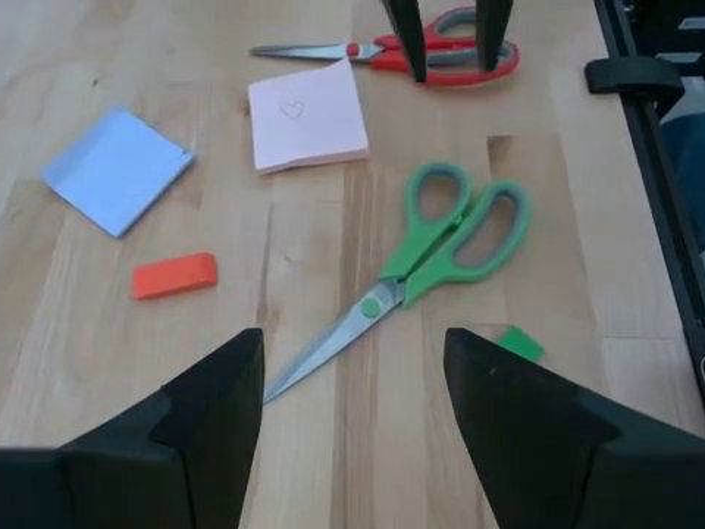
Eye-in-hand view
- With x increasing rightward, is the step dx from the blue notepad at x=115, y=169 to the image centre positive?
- yes
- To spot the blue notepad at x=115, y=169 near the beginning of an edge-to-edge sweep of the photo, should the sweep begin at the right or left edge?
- left
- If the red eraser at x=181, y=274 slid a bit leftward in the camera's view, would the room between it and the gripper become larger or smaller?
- larger
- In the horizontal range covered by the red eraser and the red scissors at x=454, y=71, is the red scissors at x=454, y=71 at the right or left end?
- right
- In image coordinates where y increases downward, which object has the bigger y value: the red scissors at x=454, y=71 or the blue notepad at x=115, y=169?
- the blue notepad
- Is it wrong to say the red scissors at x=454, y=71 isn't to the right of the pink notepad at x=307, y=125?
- yes
